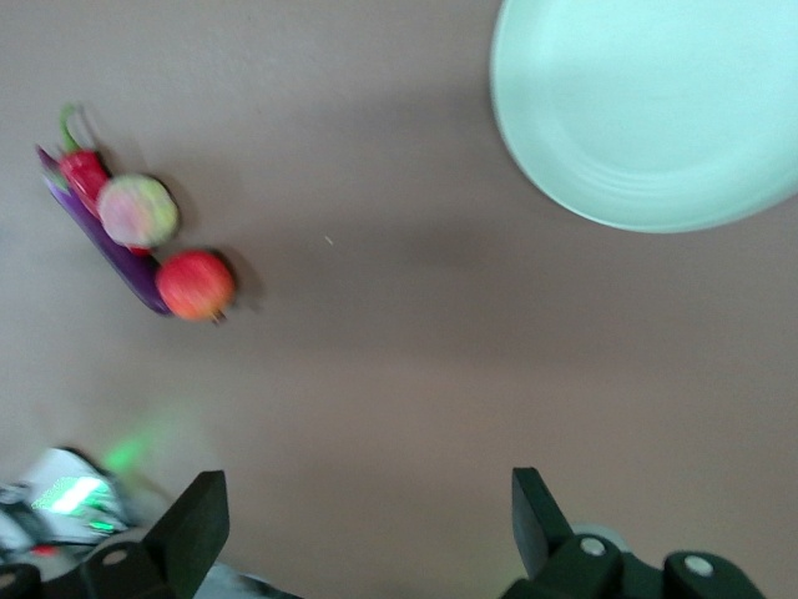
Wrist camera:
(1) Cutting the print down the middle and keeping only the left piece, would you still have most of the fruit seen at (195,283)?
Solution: yes
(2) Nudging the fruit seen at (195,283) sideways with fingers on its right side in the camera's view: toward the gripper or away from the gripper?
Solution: away from the gripper
